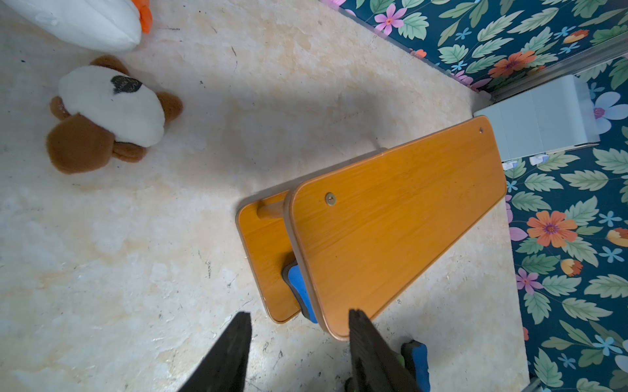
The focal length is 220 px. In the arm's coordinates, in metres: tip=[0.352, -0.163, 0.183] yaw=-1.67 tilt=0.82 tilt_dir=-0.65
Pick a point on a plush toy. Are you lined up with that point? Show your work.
Plush toy: at (112, 113)
Where the gripper would land, going straight down: (227, 276)
Gap right in the image ≈ -0.108 m
Gap up in the image ≈ 0.132 m
Image right, in the arm's axes = (cos(yaw), sin(yaw)) = (cos(-1.67), sin(-1.67)) = (-0.099, -0.995)
Image up, in the arm's axes = (-sin(yaw), cos(yaw)) = (0.995, -0.099)
Move = gap right * image right + gap up * image up = -0.108 * (-0.099, -0.995) + 0.132 * (0.995, -0.099) = (0.142, 0.094) m
Target = tip + move = (0.352, -0.163) + (0.142, 0.094) = (0.494, -0.069) m
Distance to move = sqrt(0.142^2 + 0.094^2) = 0.170 m
Lined up (within 0.02 m)? 0.170 >= 0.02, so no
